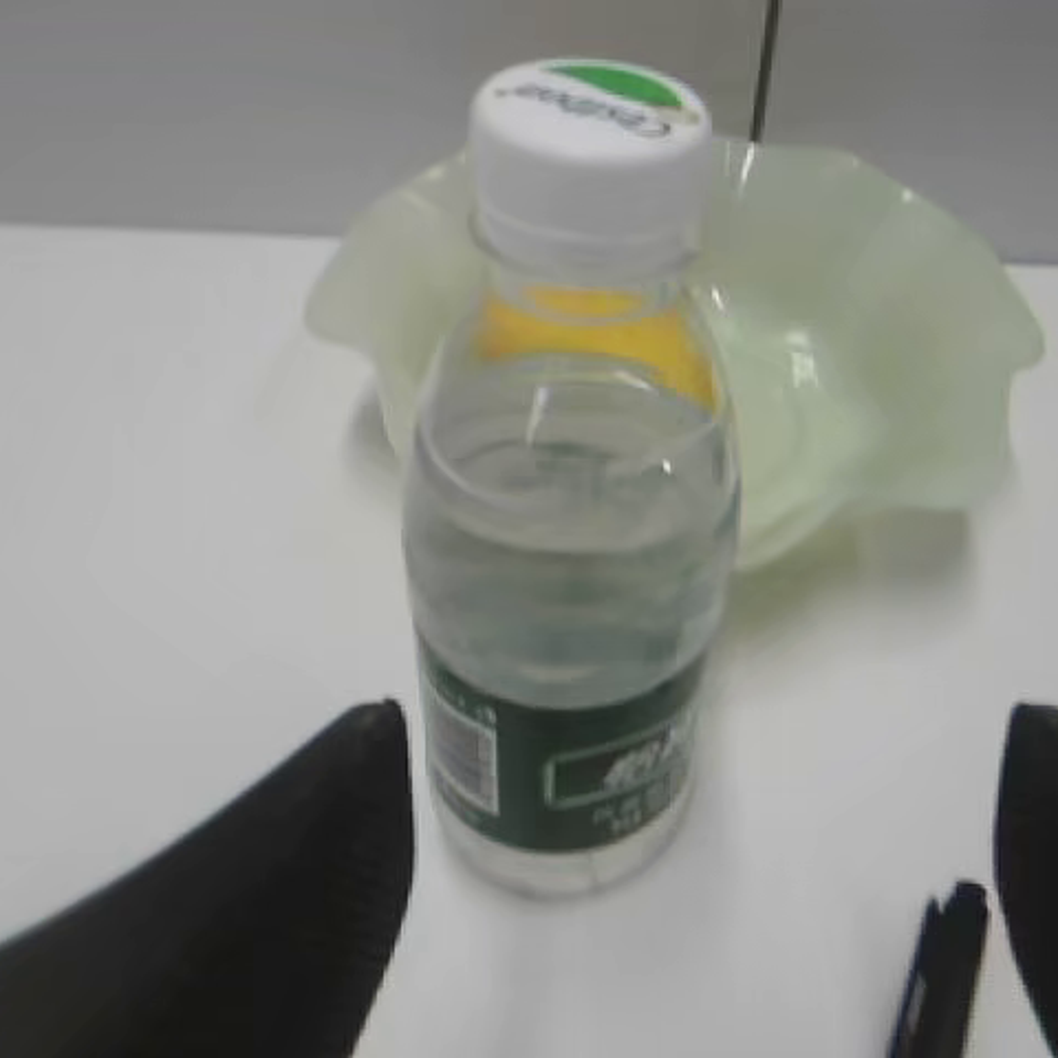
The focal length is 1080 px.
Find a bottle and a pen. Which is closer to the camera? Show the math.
Bottle: pixel (571, 508), depth ≈ 16.9 cm
Pen: pixel (937, 997), depth ≈ 22.3 cm
Comparison: 16.9 < 22.3
Closer: bottle
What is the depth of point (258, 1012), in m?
0.083
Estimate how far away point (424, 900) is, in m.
0.238
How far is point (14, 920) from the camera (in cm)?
22.9
